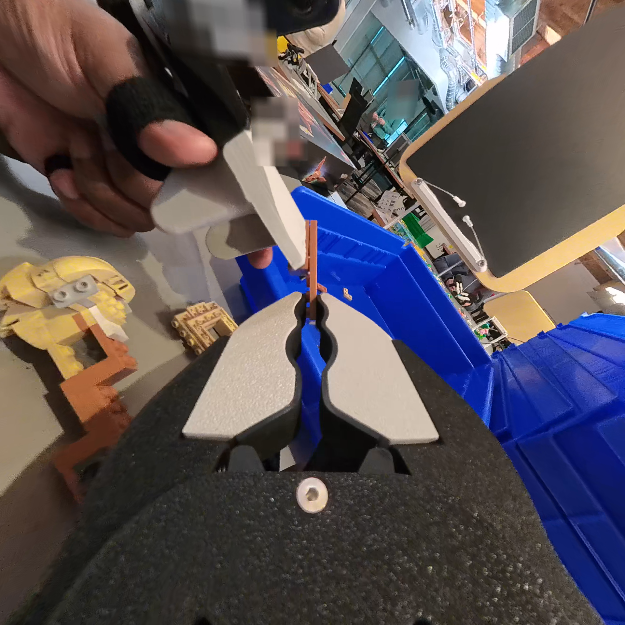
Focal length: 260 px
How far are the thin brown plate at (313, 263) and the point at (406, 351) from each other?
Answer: 61 mm
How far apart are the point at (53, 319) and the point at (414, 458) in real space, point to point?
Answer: 150 mm
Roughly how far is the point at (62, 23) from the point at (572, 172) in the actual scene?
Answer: 639 mm
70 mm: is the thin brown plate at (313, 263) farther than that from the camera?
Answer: yes
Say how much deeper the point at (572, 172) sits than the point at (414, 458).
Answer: 376 mm
